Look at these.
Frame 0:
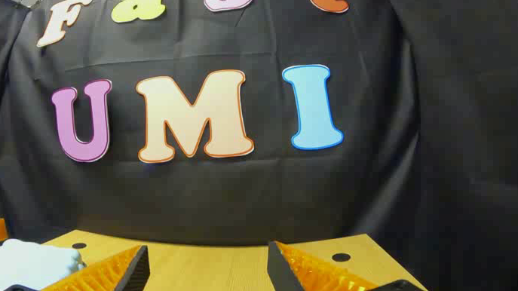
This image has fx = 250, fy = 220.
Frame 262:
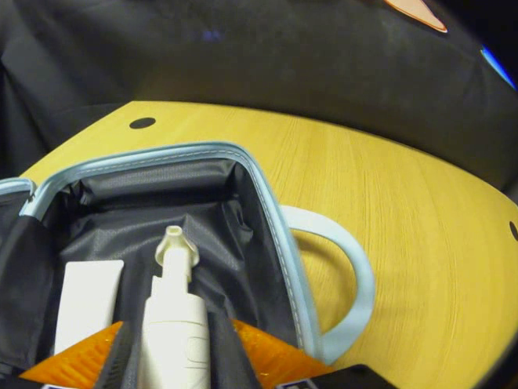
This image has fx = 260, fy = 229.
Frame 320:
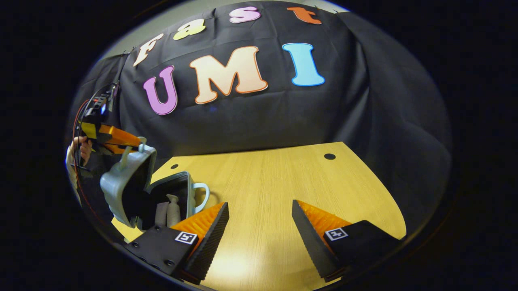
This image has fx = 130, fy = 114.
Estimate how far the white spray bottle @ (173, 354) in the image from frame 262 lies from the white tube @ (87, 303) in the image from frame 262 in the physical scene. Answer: About 121 millimeters.
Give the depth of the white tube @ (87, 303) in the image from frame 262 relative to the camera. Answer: About 150 millimeters.
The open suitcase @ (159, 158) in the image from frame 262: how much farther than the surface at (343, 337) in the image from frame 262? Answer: About 105 millimeters.
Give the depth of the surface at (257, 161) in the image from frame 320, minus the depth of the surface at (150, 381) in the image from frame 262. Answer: 535 millimeters.
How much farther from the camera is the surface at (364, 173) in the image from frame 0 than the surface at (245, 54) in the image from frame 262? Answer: 333 millimeters.
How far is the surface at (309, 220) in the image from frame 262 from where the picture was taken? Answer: About 224 millimeters.
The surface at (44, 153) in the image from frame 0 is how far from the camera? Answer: About 649 millimeters.
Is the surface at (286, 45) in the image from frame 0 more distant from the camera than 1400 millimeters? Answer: Nope.
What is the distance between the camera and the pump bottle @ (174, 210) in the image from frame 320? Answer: About 318 millimeters.
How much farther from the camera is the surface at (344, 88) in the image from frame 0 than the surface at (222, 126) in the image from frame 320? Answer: 110 millimeters.
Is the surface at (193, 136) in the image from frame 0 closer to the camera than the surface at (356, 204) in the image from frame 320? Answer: Nope.
